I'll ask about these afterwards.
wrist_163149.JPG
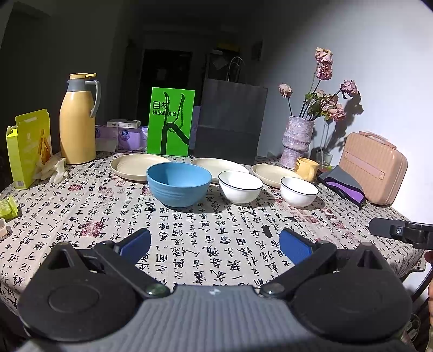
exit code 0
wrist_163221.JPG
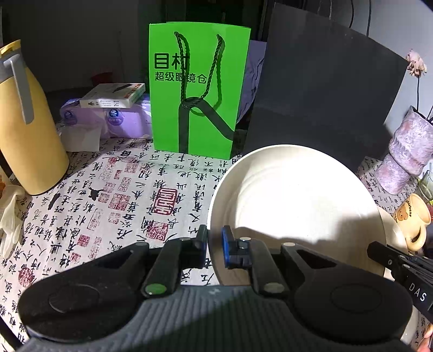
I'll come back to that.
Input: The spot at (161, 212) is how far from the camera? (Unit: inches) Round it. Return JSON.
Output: {"result_in": 13}
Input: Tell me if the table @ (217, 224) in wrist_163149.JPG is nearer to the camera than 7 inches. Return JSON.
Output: {"result": false}
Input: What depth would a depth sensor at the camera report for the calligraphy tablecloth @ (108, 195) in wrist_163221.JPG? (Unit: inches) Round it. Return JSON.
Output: {"result_in": 14}
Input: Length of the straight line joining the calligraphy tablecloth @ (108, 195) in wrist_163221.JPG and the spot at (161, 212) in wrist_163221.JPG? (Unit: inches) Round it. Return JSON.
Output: {"result_in": 4}
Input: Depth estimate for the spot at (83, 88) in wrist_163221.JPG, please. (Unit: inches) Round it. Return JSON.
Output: {"result_in": 93}
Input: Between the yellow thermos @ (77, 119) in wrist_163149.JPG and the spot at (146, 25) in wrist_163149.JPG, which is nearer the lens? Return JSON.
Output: {"result": "yellow thermos @ (77, 119) in wrist_163149.JPG"}
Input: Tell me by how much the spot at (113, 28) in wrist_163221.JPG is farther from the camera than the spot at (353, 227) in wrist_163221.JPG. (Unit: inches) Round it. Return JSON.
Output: {"result_in": 62}
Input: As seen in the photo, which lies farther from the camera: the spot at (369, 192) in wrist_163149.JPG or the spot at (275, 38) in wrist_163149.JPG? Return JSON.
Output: {"result": "spot at (275, 38) in wrist_163149.JPG"}
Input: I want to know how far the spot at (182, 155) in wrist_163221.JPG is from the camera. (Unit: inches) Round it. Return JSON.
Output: {"result_in": 17}
